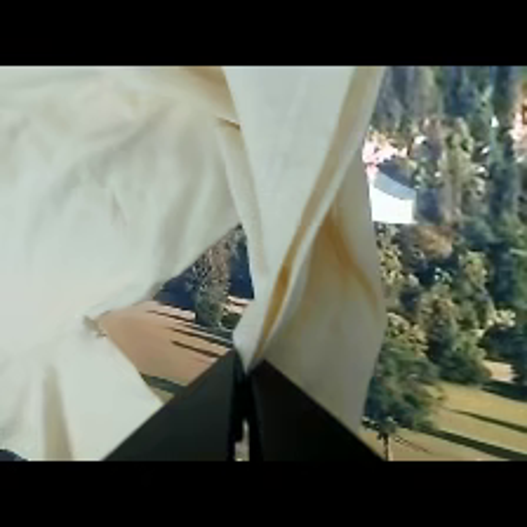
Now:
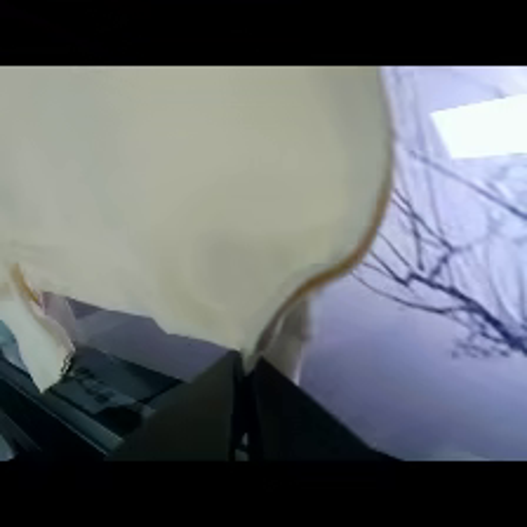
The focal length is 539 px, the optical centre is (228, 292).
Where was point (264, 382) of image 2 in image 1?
on the gripper
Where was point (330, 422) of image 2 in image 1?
on the gripper
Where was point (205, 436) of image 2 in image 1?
on the gripper
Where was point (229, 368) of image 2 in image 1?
on the gripper
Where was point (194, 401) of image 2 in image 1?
on the gripper
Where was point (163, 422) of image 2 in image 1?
on the gripper
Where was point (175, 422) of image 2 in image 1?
on the gripper
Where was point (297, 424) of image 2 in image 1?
on the gripper
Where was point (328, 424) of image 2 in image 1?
on the gripper
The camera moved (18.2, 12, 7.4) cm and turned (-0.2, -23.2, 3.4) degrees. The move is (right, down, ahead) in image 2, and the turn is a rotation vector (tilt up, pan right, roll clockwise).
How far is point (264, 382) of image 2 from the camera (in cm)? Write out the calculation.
Same point in image 1: it moves with the camera, so can't triangulate
Estimated depth ≈ 13.7 cm
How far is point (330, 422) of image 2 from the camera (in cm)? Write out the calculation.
Same point in image 1: it moves with the camera, so can't triangulate
Estimated depth ≈ 11.3 cm
